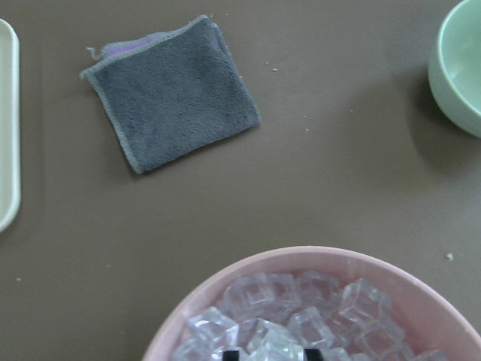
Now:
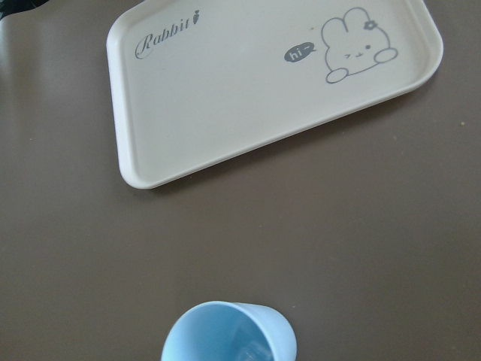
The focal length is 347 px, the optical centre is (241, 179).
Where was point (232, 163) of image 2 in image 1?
out of view
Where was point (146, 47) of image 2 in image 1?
out of view
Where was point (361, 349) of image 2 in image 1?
out of view
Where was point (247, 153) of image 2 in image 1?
out of view
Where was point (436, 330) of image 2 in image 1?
out of view
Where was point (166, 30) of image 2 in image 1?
out of view
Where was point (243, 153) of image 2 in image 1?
out of view
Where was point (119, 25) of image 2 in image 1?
out of view
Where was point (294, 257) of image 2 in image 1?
out of view
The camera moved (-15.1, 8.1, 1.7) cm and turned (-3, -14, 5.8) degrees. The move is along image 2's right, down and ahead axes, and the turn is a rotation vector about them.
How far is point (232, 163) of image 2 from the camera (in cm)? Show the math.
Same point in image 1: out of view, so can't triangulate
Depth ≈ 32.8 cm
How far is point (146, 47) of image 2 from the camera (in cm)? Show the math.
Same point in image 1: out of view, so can't triangulate
Depth ≈ 38.4 cm
